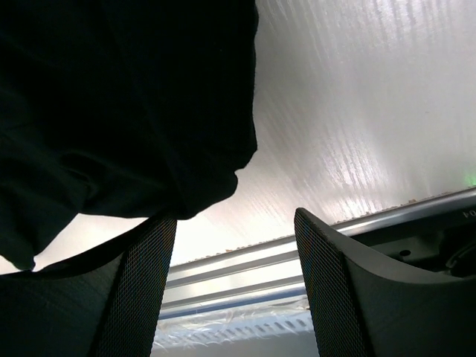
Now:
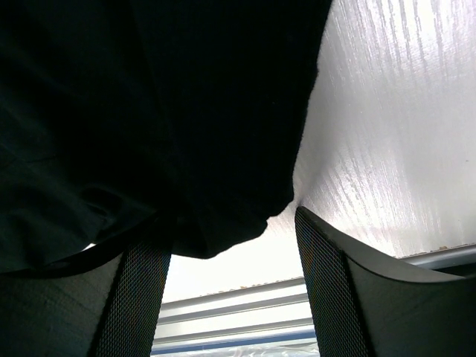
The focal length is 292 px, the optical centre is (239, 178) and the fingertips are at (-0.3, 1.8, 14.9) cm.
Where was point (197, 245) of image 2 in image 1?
[176, 207]
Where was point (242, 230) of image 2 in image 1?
[216, 188]
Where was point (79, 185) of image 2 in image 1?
[57, 150]
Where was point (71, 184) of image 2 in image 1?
[49, 149]
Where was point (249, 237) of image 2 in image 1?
[225, 195]
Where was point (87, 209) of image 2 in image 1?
[70, 177]
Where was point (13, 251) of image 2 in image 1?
[2, 221]
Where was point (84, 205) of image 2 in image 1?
[66, 173]
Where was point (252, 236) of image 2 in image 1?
[227, 193]
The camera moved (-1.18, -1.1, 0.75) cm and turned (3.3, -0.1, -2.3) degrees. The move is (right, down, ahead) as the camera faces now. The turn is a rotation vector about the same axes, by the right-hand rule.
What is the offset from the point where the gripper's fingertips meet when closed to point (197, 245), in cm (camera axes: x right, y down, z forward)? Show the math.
Match in image 1: (176, 207)
Lens distortion: small
Without the rotation = (176, 207) rotated by (-3.3, 0.1, 2.3) degrees = (175, 222)
Parallax in y = 222 - 245 = -23 px
Pixels from centre = 222 - 178 = 44 px
Depth = (focal length * move down - pixels from centre * move ahead) / parallax = (292 * (-1.1) - 44 * 0.75) / (-23) = (-321.2 - 33) / (-23) = -354.2 / (-23) = 15.4 cm
Right of the camera = (x - centre x) * depth / focal length = (197 - 239) * 15.4 / 292 = -2.2 cm
Down from the camera = (y - centre y) * depth / focal length = (245 - 178) * 15.4 / 292 = 3.5 cm
From the fingertips = (right, down, depth) - fingertips = (-2.2, 3.5, 15.4) - (-0.3, 1.8, 14.9) = (-1.9, 1.7, 0.5) cm
Would closing now pinch that exact spot? maybe
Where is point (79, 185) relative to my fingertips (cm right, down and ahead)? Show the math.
Match in image 1: (57, 150)
Lens distortion: small
Without the rotation = (57, 150) rotated by (-3.3, 0.1, 2.3) degrees = (59, 160)
Parallax in y = 160 - 185 = -25 px
Pixels from centre = 160 - 178 = -18 px
Depth = (focal length * move down - pixels from centre * move ahead) / parallax = (292 * (-1.1) - (-18) * 0.75) / (-25) = (-321.2 - (-13.5)) / (-25) = -307.7 / (-25) = 12.3 cm
Right of the camera = (x - centre x) * depth / focal length = (79 - 239) * 12.3 / 292 = -6.7 cm
Down from the camera = (y - centre y) * depth / focal length = (185 - 178) * 12.3 / 292 = 0.3 cm
From the fingertips = (right, down, depth) - fingertips = (-6.7, 0.3, 12.3) - (-0.3, 1.8, 14.9) = (-6.4, -1.5, -2.6) cm
Would closing now pinch that exact spot? no
